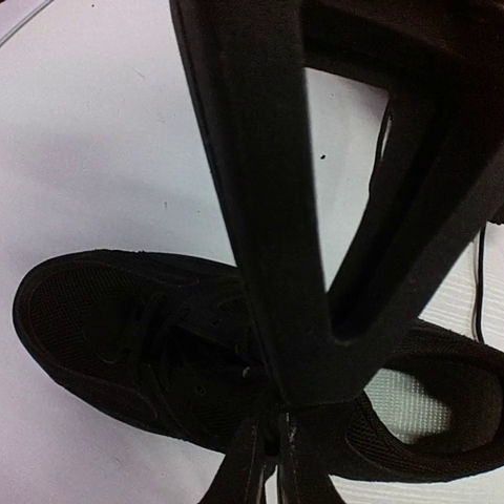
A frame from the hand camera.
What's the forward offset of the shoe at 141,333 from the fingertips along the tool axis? Roughly 4.4 cm.
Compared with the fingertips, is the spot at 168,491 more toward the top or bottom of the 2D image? Bottom.
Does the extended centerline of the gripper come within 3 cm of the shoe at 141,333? No.
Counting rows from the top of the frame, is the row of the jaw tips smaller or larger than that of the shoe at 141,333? Larger.
